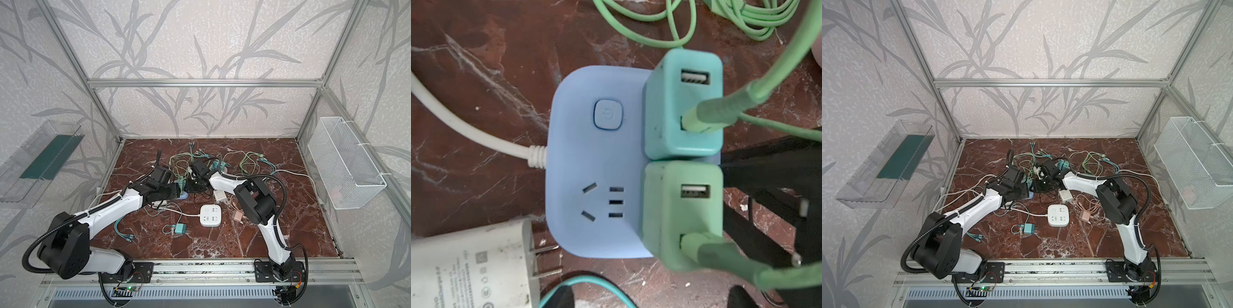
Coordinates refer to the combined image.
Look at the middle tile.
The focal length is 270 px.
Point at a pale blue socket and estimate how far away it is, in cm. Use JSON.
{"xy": [594, 167], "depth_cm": 14.3}
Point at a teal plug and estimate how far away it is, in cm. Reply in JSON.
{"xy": [680, 105], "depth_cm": 10.7}
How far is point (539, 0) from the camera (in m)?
0.170
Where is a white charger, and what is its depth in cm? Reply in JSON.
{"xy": [464, 284], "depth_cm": 13.0}
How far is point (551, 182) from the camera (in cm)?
13.8
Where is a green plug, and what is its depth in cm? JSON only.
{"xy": [678, 213], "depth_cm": 10.4}
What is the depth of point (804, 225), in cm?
10.0
